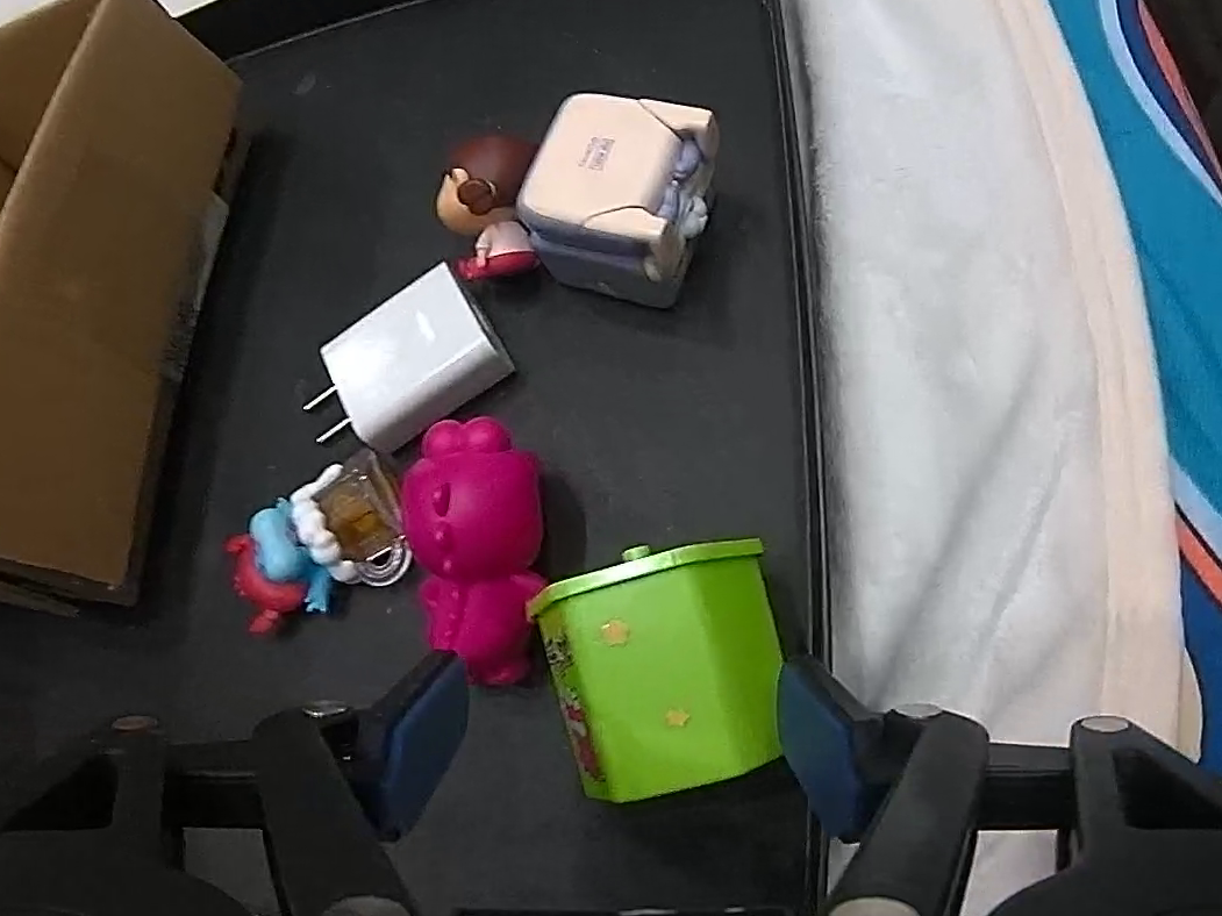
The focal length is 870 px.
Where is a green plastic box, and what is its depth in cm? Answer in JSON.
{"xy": [664, 658], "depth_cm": 17.9}
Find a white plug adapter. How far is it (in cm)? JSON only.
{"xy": [424, 353], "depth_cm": 24.3}
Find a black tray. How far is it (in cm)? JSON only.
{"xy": [670, 427], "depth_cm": 24.1}
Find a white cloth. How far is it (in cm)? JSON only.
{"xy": [1000, 527], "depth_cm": 19.3}
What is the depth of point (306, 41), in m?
0.33
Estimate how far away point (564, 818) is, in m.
0.22
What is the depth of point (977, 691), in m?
0.19
